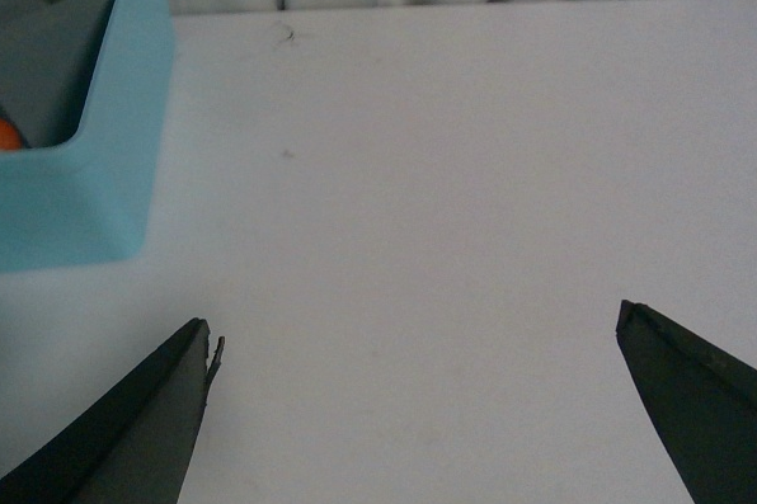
Query: What distance along the pointing axis separates the jaws from the box at (65, 203), in cm?
Result: 14.2
Query: Quick one: lateral offset from the jaws to the box at (65, 203), in cm? Count right as positive.
Result: -15.1
